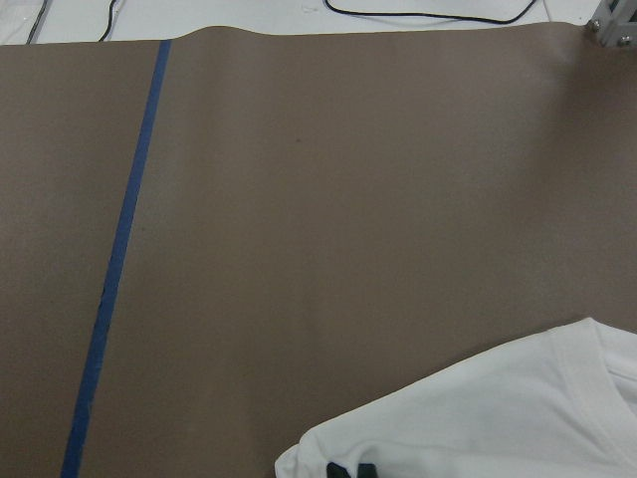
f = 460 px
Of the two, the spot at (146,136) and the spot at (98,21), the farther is the spot at (98,21).
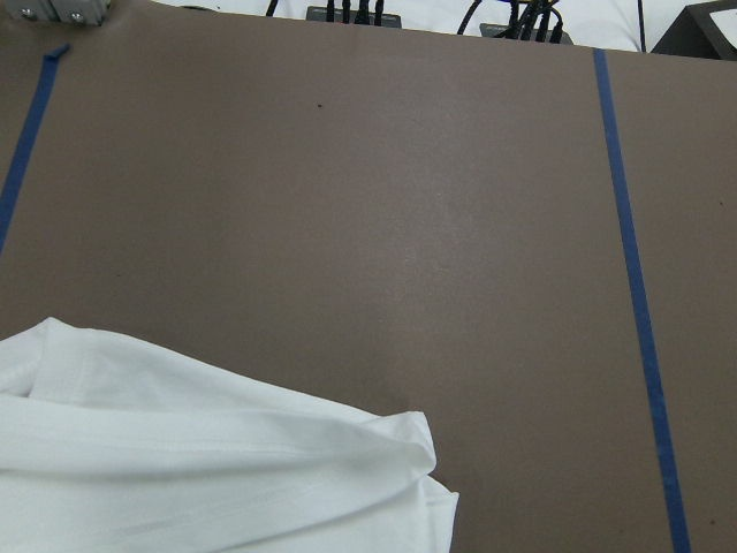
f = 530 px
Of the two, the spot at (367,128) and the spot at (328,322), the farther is the spot at (367,128).
